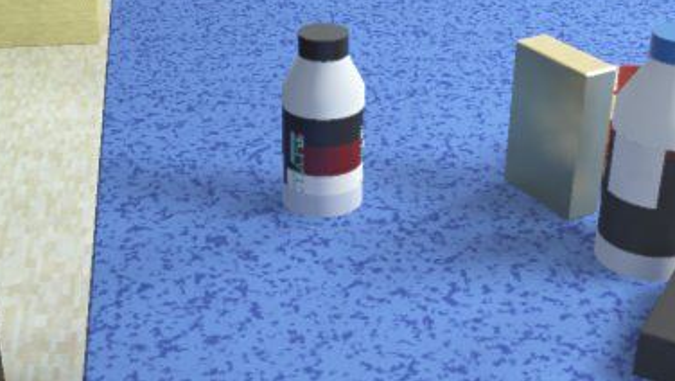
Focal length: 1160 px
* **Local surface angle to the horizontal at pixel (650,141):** 90 deg
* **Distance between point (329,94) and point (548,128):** 0.136 m
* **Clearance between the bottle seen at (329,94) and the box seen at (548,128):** 0.095 m
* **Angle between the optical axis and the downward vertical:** 62 deg
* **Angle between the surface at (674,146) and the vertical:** 0 deg
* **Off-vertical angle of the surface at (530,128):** 0 deg
